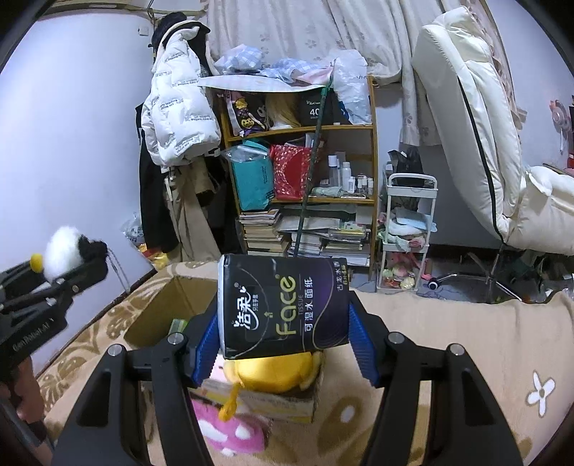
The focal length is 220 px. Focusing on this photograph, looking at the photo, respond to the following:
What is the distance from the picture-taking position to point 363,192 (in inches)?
37.79

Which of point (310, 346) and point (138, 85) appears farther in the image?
point (138, 85)

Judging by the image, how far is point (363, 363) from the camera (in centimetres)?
7.3

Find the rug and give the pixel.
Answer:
[466, 341]

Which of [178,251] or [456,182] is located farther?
[178,251]

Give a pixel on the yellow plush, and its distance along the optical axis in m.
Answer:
(273, 371), 0.195 m

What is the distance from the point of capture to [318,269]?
10.3 cm

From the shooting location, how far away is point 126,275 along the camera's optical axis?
3.464ft

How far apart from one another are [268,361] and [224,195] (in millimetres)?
1114

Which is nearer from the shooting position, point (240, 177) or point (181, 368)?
point (181, 368)

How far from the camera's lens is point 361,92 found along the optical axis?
2.358 feet

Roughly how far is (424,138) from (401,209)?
379mm

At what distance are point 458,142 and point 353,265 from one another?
755 millimetres

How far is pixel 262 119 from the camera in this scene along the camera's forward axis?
36.72 inches

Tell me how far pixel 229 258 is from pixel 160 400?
6.5 centimetres

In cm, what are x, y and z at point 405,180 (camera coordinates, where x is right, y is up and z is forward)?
(42.4, 20.5, 68.4)

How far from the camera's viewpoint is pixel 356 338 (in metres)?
0.086

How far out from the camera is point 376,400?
21.7cm

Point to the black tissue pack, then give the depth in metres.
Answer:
[283,305], 0.094 metres

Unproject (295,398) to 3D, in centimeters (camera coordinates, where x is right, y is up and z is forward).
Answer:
(0.8, -14.0, 15.6)
